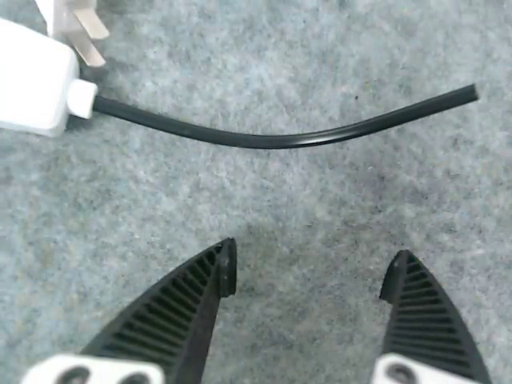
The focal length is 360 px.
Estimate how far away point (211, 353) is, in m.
0.13
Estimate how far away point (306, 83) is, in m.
0.14
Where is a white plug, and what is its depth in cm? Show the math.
Pixel: (43, 91)
Opposite edges: (48, 38), (48, 135)
Apparent size = 135 − 38 = 97 px
Actual size ≈ 3.1 cm
Depth = focal length × actual size ÷ apparent size = 360 × 3.1 ÷ 97 = 11.5 cm
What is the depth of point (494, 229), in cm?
15.8
